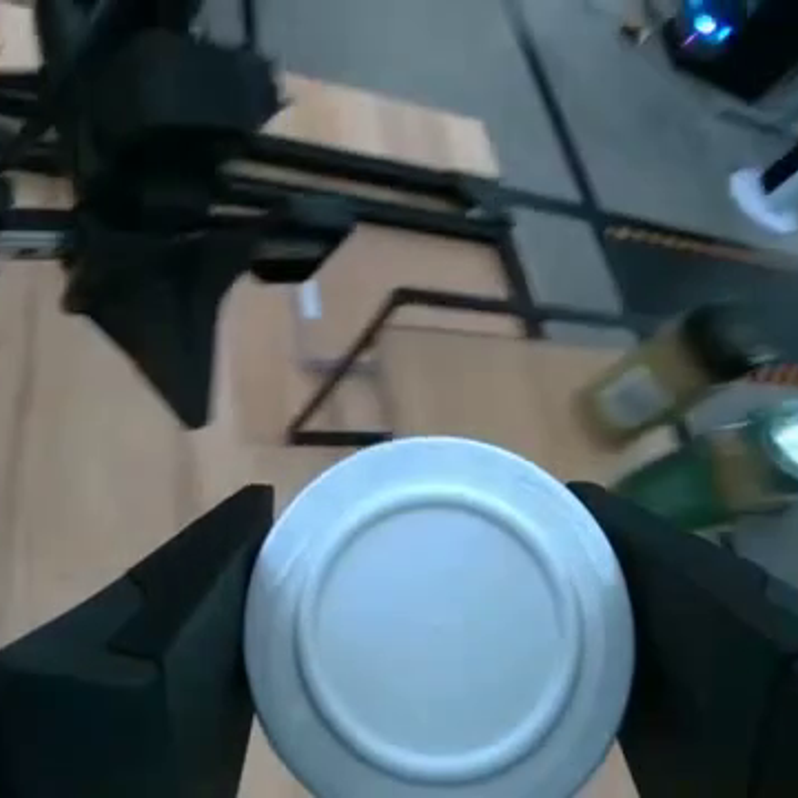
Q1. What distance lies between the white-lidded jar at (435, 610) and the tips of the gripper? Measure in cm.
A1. 3.0

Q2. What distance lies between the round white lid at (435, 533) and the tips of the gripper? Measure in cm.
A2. 2.8

